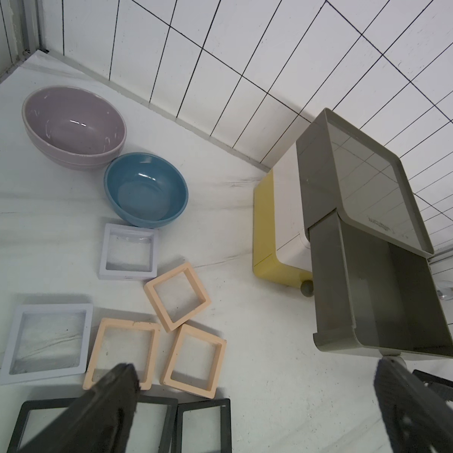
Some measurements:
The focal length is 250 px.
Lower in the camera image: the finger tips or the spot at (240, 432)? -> the spot at (240, 432)
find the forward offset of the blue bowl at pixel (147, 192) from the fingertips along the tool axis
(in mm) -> about 330 millimeters
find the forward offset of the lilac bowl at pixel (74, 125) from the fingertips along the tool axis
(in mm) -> about 349 millimeters
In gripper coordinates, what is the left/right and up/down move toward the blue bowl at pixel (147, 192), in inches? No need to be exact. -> left 6 inches; down 2 inches
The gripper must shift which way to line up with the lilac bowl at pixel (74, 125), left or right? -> left
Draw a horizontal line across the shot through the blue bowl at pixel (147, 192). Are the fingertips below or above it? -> below
